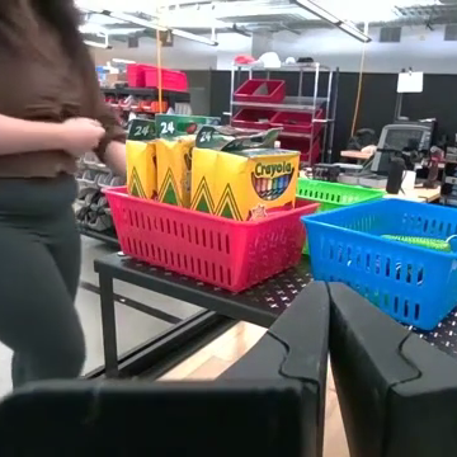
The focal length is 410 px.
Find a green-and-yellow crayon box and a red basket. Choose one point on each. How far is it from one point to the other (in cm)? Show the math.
Green-and-yellow crayon box: pixel (244, 182), depth ≈ 28.2 cm
Red basket: pixel (230, 253), depth ≈ 28.3 cm
Gap in the image plane ≈ 5.0 cm
Depth gap = 28.3 − 28.2 = 0.1 cm
Distance = √(gap in the image plane² + depth gap²) = √(5.0² + 0.1²) = 5.0 cm
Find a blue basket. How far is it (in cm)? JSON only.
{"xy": [417, 279], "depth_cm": 25.4}
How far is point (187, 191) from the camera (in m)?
0.316
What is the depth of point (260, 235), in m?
0.287
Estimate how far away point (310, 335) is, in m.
0.073
